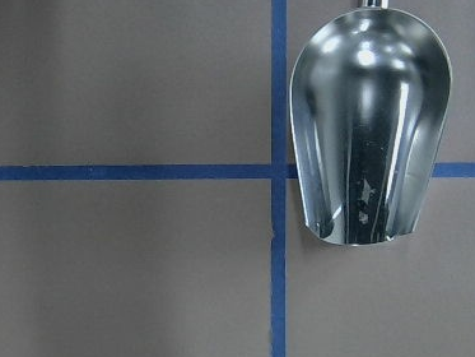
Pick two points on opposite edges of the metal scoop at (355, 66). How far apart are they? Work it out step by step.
Actual size ≈ 9.2 cm
Edge pixels: (298, 56), (449, 84)
Size in the image = sqrt((449 - 298)^2 + (84 - 56)^2) = 154 px
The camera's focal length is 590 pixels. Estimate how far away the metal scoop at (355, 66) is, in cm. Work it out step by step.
Distance = focal length * actual size / size in the image = 590 * 9.2 / 154 = 35.2 cm
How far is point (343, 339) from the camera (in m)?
0.39
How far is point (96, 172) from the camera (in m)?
0.40
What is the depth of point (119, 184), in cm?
39.7
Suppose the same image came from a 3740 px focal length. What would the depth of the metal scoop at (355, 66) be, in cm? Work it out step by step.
Distance = focal length * actual size / size in the image = 3740 * 9.2 / 154 = 223.4 cm
